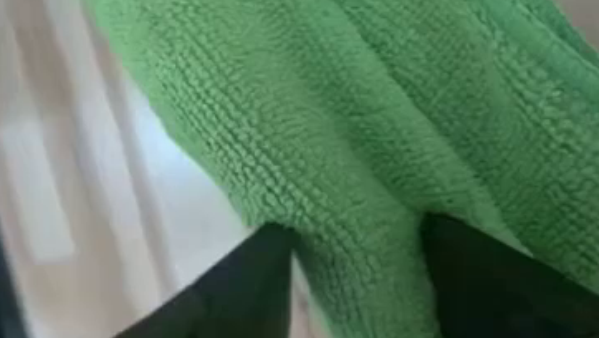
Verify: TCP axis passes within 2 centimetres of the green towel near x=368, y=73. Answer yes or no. no
